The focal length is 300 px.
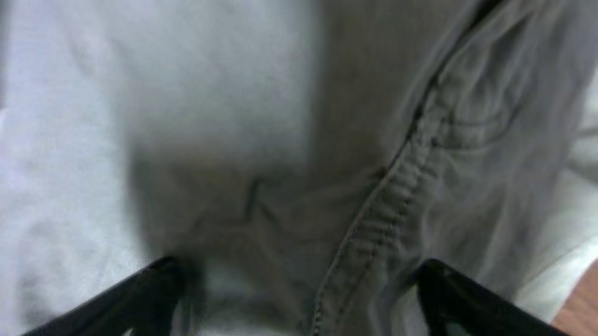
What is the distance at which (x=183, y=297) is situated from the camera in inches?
3.82

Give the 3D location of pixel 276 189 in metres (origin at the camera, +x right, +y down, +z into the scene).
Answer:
(-0.009, 0.007, 0.103)

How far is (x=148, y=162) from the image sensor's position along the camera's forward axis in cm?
9.9

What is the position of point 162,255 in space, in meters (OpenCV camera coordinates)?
(-0.045, 0.028, 0.097)

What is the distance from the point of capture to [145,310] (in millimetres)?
76

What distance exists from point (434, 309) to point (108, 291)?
3.36 inches

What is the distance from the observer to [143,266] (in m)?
0.10

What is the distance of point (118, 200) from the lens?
100 millimetres

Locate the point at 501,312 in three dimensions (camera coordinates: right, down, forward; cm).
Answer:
(4.1, 3.0, 6.2)

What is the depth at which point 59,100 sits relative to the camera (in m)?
0.09

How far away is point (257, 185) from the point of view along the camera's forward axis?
0.10 metres

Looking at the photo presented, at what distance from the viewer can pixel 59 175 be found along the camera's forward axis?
9.9cm

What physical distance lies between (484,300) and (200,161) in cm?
8.7

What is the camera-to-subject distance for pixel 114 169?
0.10 m

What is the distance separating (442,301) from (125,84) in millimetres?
113

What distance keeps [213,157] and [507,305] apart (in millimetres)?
88
